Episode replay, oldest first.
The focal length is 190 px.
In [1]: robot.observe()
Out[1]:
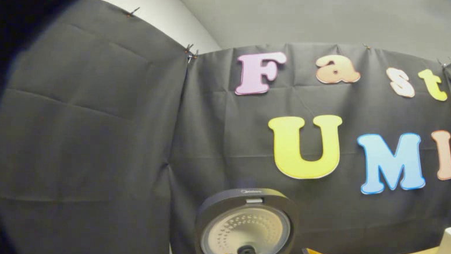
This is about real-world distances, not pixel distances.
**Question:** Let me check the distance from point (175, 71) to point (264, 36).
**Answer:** roughly 76.5 inches

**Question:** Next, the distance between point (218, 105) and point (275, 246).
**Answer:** roughly 33.8 inches

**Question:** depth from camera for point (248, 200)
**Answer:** roughly 12.9 inches

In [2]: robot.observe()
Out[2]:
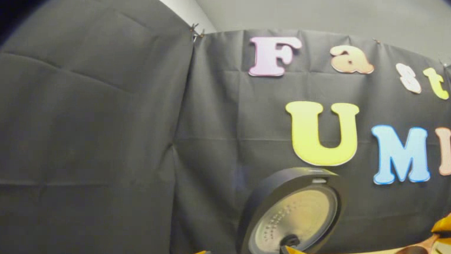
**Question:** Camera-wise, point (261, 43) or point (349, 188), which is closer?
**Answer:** point (349, 188)

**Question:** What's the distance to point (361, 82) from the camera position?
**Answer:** roughly 31.8 inches

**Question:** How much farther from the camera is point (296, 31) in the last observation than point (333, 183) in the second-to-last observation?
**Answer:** 14.2 inches

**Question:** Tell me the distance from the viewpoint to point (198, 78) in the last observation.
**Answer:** roughly 41.3 inches

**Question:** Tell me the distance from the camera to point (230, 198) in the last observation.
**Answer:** roughly 30.9 inches

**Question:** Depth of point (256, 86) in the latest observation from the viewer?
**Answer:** roughly 37.3 inches

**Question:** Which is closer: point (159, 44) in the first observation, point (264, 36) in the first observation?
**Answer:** point (159, 44) in the first observation

